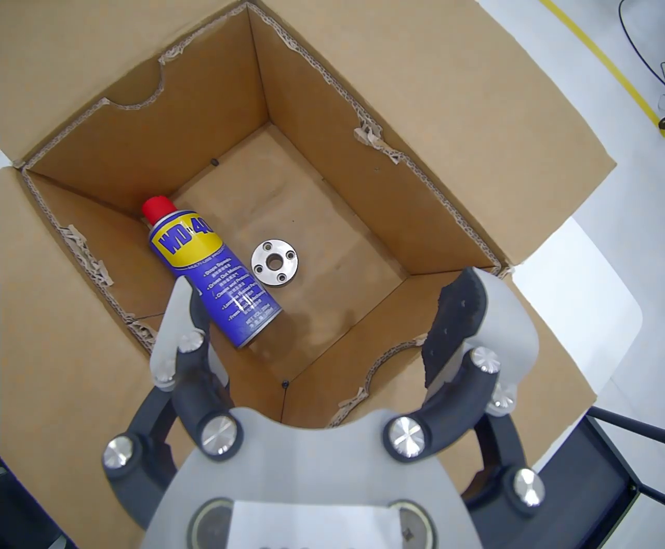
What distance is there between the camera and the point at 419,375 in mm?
169

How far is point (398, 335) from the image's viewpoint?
21.5 cm

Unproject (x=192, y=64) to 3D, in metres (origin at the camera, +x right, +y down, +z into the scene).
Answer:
(-0.112, -0.175, 0.203)

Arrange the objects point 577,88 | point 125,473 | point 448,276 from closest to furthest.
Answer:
point 125,473, point 448,276, point 577,88

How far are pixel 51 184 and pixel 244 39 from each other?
0.687ft

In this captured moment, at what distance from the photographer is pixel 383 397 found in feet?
0.553

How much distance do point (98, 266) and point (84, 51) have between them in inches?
6.36

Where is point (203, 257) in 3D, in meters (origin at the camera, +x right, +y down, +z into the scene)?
(-0.124, -0.009, 0.258)

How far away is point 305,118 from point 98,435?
31.1 centimetres

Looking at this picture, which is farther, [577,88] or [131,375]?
[577,88]

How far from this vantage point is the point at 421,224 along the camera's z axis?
22.7 centimetres

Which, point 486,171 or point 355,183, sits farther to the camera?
point 355,183

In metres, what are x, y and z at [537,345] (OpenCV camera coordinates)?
(0.068, 0.025, 0.074)

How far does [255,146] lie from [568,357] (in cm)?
39.5

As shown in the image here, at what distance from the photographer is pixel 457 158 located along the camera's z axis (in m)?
0.177

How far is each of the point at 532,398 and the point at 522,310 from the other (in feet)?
0.494

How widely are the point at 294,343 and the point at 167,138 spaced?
10.63 inches

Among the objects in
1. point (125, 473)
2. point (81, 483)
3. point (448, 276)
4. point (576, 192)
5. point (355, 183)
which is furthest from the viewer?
point (355, 183)

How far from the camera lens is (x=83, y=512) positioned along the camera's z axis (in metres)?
0.137

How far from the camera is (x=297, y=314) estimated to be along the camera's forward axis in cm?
32.1

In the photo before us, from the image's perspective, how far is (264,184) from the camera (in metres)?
0.330

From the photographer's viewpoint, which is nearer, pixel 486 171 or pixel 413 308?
pixel 486 171

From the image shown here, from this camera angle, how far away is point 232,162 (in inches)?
12.96
